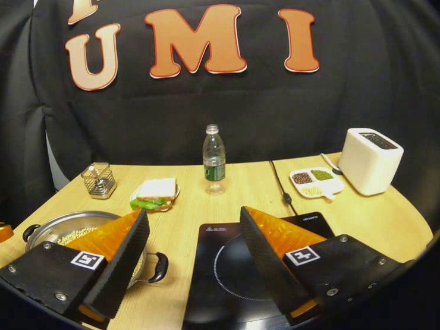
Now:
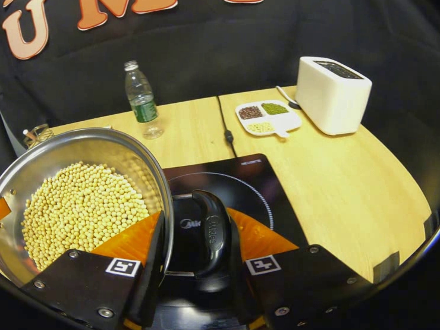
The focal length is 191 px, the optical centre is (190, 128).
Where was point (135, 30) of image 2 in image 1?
[204, 88]
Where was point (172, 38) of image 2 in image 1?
[239, 102]
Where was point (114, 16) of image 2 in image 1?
[187, 71]
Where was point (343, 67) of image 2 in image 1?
[382, 137]
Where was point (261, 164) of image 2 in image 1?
[318, 219]
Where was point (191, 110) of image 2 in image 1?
[248, 171]
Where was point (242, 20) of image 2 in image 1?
[300, 89]
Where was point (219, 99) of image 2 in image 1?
[273, 163]
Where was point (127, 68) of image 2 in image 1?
[208, 130]
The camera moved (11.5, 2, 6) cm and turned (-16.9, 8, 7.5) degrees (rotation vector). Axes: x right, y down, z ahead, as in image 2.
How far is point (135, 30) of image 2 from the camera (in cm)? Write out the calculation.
Match in image 1: (204, 88)
Lens distortion: too large to triangulate
Estimated depth ≈ 53.3 cm
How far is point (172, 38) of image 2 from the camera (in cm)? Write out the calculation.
Match in image 1: (239, 102)
Lens distortion: too large to triangulate
Estimated depth ≈ 56.2 cm
